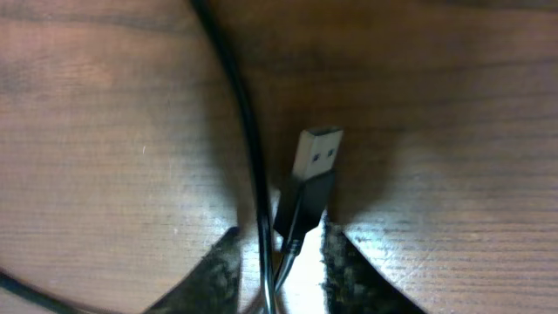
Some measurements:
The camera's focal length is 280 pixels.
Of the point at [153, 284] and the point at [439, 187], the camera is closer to the point at [439, 187].
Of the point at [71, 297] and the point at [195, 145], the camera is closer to the point at [195, 145].
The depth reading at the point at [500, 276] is 3.7 in.
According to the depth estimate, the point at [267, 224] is 3.8 in from the camera.
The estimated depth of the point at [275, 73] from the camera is 3.1 in.
